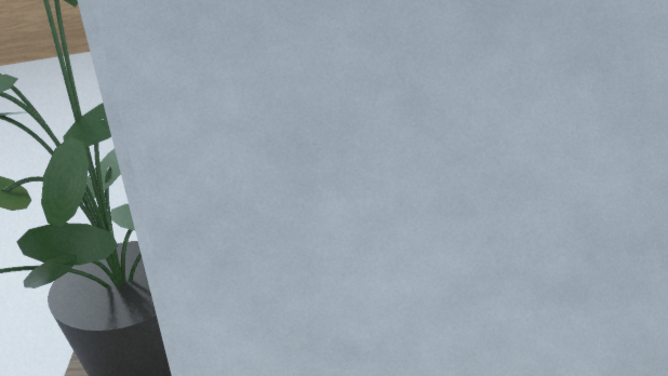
Depth of the surface at (x=579, y=341) from the viewer? Answer: 0.482 metres
Estimate how far from the lens the surface at (x=413, y=47) is. Answer: 0.411 metres
which one is more distant the surface at (x=157, y=129) or the surface at (x=57, y=350) Answer: the surface at (x=57, y=350)
checking depth order, the surface at (x=146, y=373) or the surface at (x=205, y=218) nearer the camera? Answer: the surface at (x=205, y=218)
Taking 0.4 metres as the threshold, is the surface at (x=149, y=334) beyond it from the camera? True or false? Answer: true
